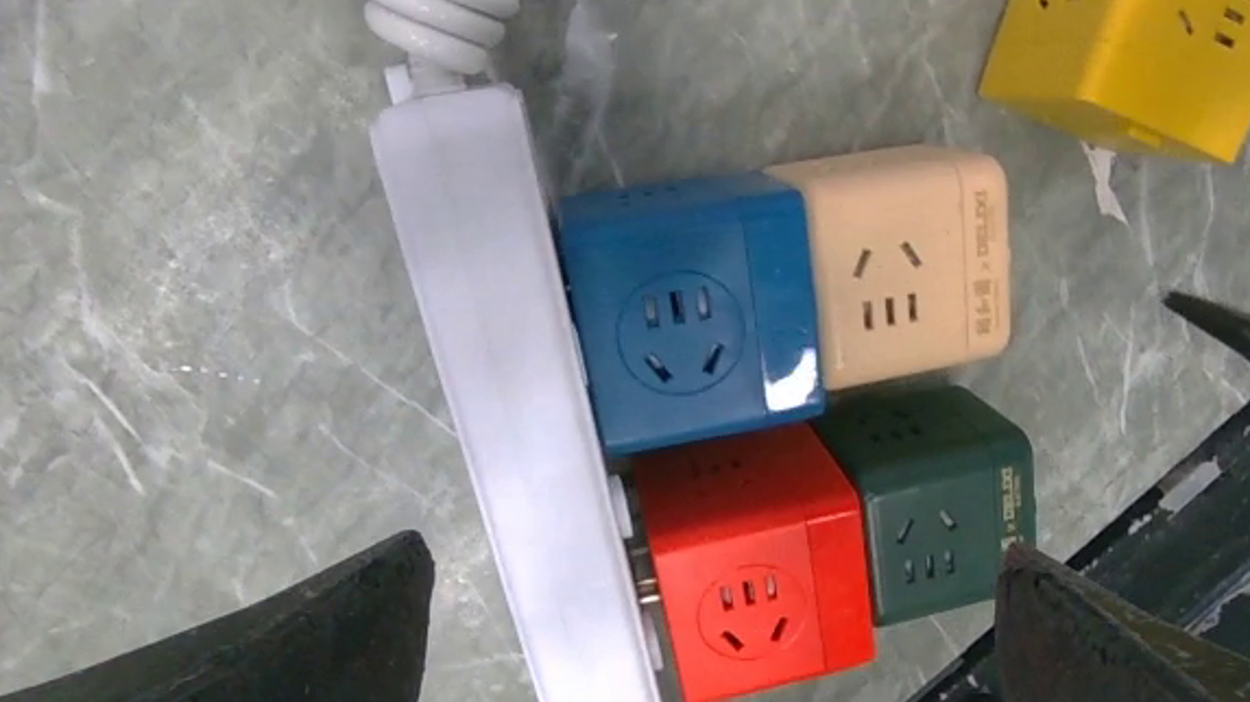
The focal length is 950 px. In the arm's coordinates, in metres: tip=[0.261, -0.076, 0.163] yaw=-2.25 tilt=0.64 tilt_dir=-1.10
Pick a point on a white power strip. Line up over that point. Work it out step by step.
White power strip: pixel (524, 419)
Where the gripper would land: (621, 406)
Error right in the picture ≈ -0.025 m
Error up in the picture ≈ 0.003 m
Picture right, in the arm's axes = (cos(yaw), sin(yaw)) = (cos(-2.25), sin(-2.25)) = (-0.628, -0.778)
Picture up, in the arm's axes = (-sin(yaw), cos(yaw)) = (0.778, -0.628)
Move = error right × picture right + error up × picture up = -0.025 × (-0.628, -0.778) + 0.003 × (0.778, -0.628) = (0.018, 0.018) m
Target = tip + move = (0.261, -0.076) + (0.018, 0.018) = (0.279, -0.058) m
Distance to move = √(0.018² + 0.018²) = 0.025 m
Lined up before moving (within 0.02 m)? 0.025 ≥ 0.02, so no
